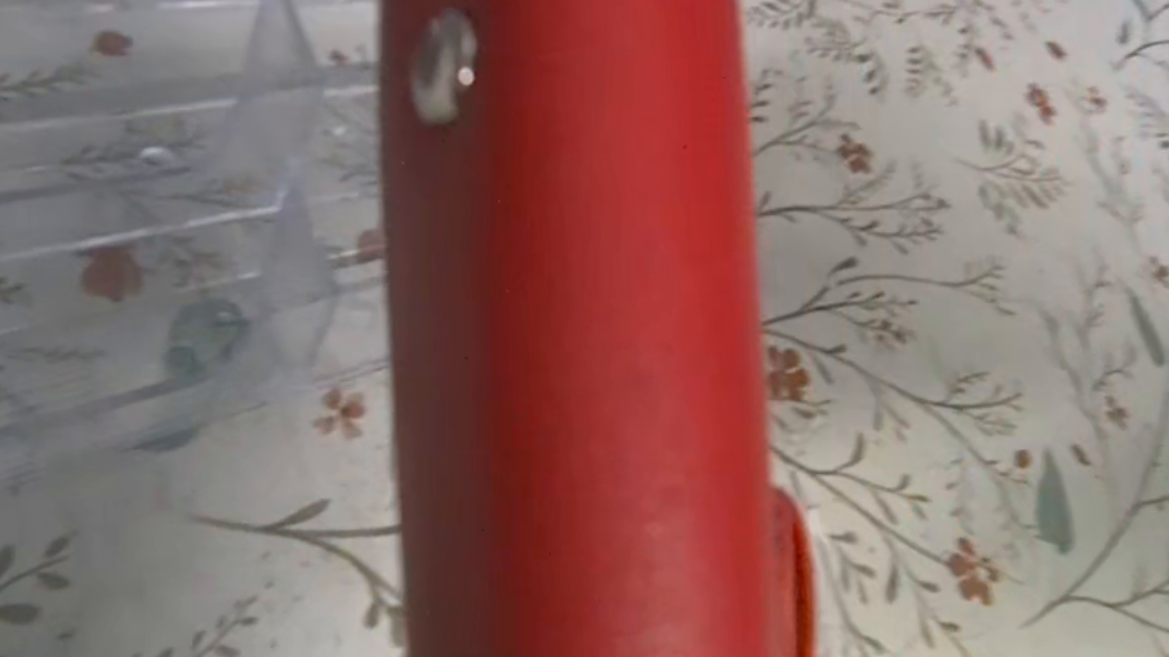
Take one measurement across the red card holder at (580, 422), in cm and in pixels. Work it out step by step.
Actual size ≈ 2.2 cm
Edge pixels: (403, 543), (772, 528)
Apparent size = √((772 − 403)² + (543 − 528)²) = 369 px
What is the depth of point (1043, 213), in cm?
37.9
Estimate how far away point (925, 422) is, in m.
0.301
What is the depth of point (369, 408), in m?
0.209
